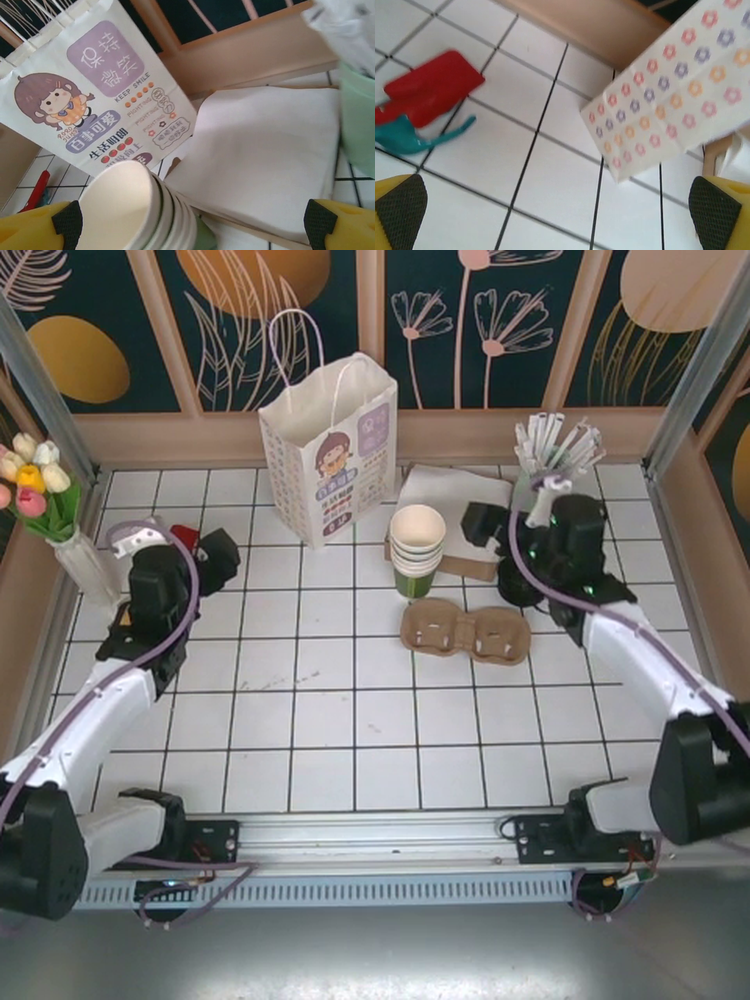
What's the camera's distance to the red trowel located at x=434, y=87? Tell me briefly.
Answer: Roughly 0.293 meters from the viewpoint.
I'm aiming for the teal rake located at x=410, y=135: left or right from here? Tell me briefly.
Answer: Should be left.
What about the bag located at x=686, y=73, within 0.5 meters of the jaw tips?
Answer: yes
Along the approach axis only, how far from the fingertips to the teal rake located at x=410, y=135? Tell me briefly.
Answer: That'd be 0.152 meters.
